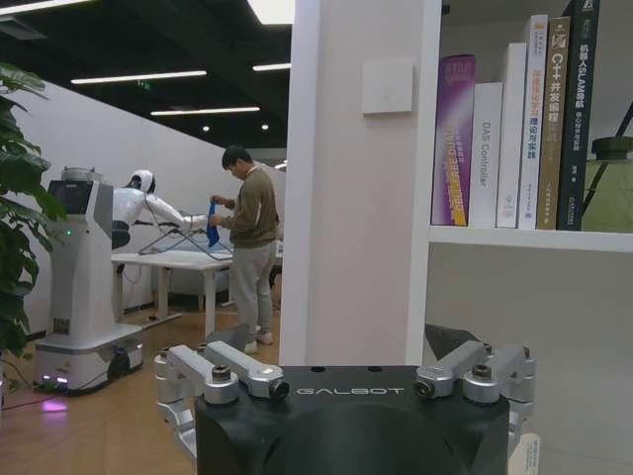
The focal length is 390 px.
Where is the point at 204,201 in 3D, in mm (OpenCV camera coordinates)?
(-1421, -520, 4984)

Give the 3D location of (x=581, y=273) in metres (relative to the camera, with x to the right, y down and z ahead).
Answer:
(0.404, 0.048, 0.585)

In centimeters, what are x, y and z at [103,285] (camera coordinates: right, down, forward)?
(-131.6, 27.0, 240.9)

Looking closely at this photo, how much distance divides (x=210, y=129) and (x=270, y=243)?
14.880 feet

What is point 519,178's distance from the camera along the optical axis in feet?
1.453

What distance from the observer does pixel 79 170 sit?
2.334 metres

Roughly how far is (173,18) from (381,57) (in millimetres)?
4925

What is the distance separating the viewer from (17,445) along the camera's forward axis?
71.17 inches

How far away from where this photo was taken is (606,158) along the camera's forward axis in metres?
0.474

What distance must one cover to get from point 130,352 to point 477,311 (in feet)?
8.383

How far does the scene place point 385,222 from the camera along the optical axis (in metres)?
0.681

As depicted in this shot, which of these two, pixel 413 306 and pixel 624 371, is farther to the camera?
pixel 624 371

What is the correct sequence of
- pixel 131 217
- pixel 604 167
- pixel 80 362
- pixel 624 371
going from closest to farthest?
1. pixel 604 167
2. pixel 624 371
3. pixel 80 362
4. pixel 131 217

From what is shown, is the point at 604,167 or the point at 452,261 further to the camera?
the point at 452,261

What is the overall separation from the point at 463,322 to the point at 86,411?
7.405 ft

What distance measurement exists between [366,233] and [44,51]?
775.3 cm

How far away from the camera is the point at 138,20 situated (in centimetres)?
528.3

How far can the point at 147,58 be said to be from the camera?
20.806 feet

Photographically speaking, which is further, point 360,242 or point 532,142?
point 360,242

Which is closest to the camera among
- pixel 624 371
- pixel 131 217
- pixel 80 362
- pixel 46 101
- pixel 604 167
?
pixel 604 167

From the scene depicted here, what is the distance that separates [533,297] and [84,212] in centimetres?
235.8

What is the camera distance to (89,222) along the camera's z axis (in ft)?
7.414

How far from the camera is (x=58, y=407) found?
2.154 m
